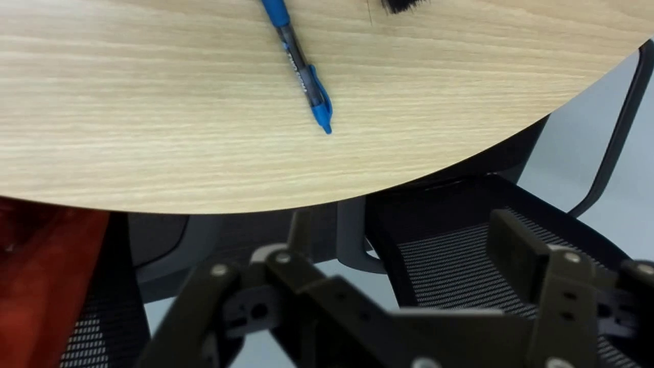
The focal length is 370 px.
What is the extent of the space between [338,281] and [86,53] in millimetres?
205

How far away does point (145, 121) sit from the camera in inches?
9.63

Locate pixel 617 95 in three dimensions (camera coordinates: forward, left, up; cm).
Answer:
(95.5, -73.0, 22.9)

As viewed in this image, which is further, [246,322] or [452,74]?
[452,74]

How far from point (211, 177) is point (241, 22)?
115 millimetres

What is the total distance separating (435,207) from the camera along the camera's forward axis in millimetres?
714

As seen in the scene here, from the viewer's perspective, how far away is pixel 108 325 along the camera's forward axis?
367 millimetres

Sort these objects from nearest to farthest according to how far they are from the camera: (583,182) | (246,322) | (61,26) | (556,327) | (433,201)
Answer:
(556,327)
(246,322)
(61,26)
(433,201)
(583,182)

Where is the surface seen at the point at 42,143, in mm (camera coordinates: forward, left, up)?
(231, 177, 26)

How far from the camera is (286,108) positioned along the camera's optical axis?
10.98 inches

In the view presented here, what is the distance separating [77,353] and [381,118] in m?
0.35

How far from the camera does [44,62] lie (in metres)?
0.21

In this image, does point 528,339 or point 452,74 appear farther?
point 452,74

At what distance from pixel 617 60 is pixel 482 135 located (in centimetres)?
17.2

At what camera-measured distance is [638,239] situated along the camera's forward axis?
102.9 centimetres

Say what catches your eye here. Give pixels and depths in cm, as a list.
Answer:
- pen (296, 61): 25.4 cm

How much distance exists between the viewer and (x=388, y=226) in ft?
2.14

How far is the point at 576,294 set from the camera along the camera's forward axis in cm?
9.3
